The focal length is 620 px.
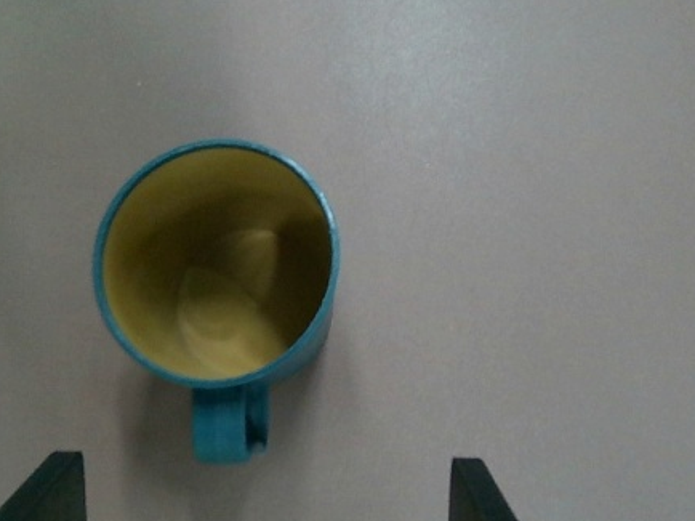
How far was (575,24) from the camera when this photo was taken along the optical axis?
1.093 feet

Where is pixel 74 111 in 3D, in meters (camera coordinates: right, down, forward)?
(-0.143, -0.078, 0.315)

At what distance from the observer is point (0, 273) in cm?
29.5

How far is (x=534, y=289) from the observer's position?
0.300m

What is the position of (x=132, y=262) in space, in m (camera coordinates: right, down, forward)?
(-0.082, 0.001, 0.231)

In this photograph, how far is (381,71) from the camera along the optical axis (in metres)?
0.324

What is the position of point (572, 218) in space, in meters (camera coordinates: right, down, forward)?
(0.109, -0.020, 0.308)

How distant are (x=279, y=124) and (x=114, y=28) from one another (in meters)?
0.108

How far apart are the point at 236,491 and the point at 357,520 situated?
55mm

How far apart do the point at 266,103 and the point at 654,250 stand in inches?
8.02

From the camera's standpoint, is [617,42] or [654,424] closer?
[654,424]

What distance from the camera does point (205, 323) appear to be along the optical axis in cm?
29.0

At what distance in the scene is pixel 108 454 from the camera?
27.7 centimetres

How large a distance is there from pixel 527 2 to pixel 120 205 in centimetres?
24.7

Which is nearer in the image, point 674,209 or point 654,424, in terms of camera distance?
point 654,424

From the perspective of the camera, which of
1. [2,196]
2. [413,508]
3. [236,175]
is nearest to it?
[236,175]

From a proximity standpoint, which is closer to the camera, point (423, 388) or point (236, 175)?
point (236, 175)

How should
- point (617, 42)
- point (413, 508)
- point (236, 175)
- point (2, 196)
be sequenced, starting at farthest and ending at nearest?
point (617, 42) > point (2, 196) > point (413, 508) > point (236, 175)

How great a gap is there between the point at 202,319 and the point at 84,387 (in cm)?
6.4

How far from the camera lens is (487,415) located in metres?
0.286

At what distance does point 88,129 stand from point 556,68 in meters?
0.244

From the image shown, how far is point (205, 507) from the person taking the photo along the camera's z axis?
27.3cm

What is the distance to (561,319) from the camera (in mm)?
297
